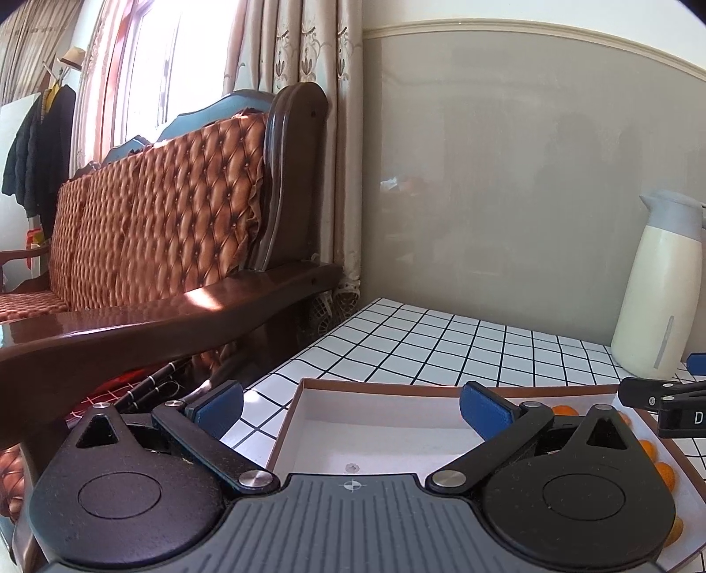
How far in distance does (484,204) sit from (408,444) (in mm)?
431

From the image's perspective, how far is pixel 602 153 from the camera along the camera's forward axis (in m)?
0.390

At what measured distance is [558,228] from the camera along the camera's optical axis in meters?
0.468

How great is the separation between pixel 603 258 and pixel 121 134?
6.704 feet

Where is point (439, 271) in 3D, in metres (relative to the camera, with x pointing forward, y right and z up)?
(0.592, 0.160, 0.062)

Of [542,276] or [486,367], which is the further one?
[542,276]

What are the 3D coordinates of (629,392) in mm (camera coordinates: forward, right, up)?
(152, 179, -56)

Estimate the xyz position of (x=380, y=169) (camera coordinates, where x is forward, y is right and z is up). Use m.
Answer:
(0.589, 0.052, 0.258)

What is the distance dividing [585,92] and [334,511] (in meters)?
0.648

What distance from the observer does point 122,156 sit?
80.4 centimetres

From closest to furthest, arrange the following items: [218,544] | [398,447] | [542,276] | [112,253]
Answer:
[218,544]
[398,447]
[542,276]
[112,253]

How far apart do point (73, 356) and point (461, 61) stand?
69.4 cm

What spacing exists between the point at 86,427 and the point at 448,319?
0.533 meters

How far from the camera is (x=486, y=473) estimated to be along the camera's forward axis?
0.061 m

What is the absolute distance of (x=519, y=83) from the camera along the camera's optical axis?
421 mm

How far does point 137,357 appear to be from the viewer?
260 mm

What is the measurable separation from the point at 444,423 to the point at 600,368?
29.6 cm

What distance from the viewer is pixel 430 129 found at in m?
0.524

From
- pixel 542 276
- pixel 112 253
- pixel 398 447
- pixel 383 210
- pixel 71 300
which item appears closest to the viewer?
pixel 398 447

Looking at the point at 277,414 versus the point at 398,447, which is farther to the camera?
the point at 277,414

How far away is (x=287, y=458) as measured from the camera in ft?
0.707

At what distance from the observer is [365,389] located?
0.273 meters

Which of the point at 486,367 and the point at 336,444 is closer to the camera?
the point at 336,444
